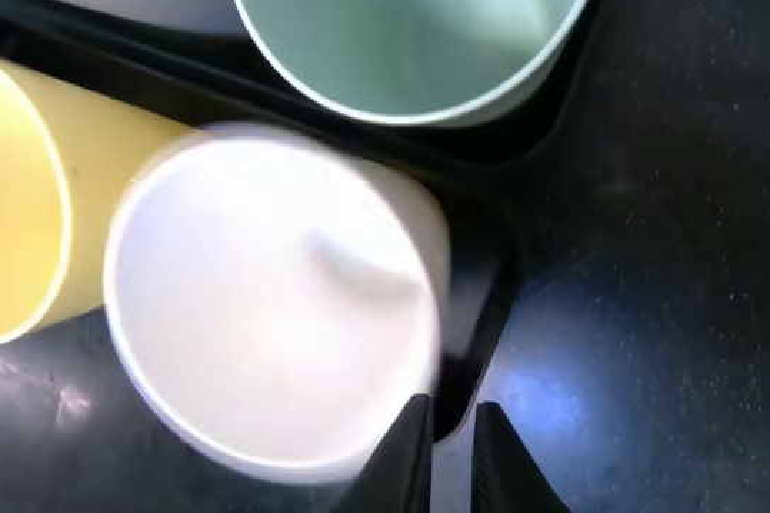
The yellow cup at 77,140 - right of the hand or not?
No.

What forward advance puts the fingertips level with the yellow cup at 77,140, in cm? Just the number.
3.8

In the wrist view, how should the gripper be shifted to sit in line with the green cup at 405,62, in cm?
1.8 left, then 6.1 up

Give me the depth of the green cup at 405,62. In cm, please. Just the number.
15.6

Along the gripper's own up/down axis, how far is the yellow cup at 77,140 from the gripper's pointing line, in cm?
5.0 up

